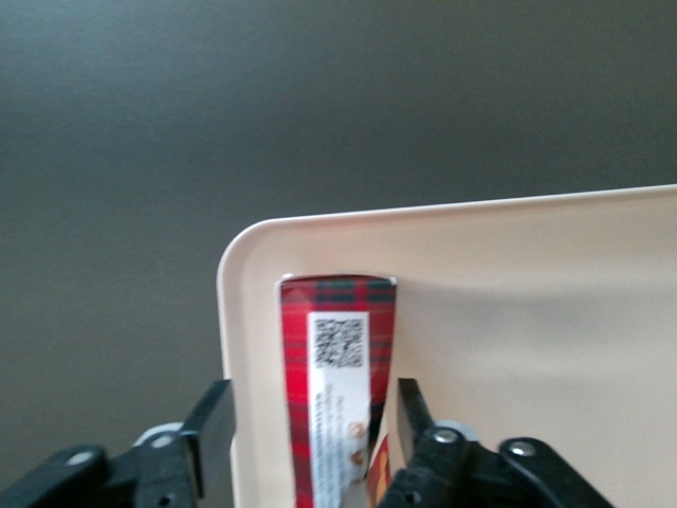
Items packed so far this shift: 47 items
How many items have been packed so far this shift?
47 items

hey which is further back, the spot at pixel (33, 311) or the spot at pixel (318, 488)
spot at pixel (33, 311)

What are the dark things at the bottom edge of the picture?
Black gripper fingers

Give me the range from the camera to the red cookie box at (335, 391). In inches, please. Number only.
5.2

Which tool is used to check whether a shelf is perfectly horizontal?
A spirit level

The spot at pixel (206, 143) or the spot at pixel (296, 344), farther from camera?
spot at pixel (206, 143)

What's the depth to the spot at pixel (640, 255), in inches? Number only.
9.2

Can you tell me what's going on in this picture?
Two black gripper fingers are positioned around a red plaid package with a white label, which sits in a pale cream tray on a dark grey surface.

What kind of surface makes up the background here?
A plain dark grey surface

